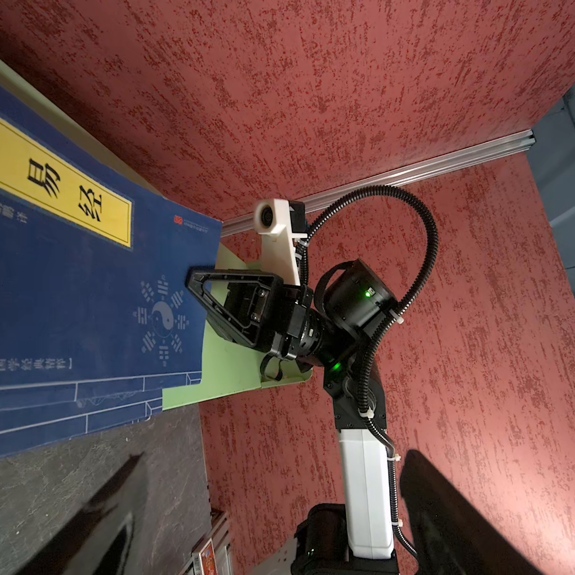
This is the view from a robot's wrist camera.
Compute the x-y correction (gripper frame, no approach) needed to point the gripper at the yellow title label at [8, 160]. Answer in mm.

114 left; 70 up

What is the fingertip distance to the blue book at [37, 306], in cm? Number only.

12.4

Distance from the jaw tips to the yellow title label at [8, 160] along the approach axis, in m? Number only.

0.083

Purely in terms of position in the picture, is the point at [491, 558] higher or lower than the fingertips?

lower

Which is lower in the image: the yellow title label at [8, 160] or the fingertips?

the fingertips

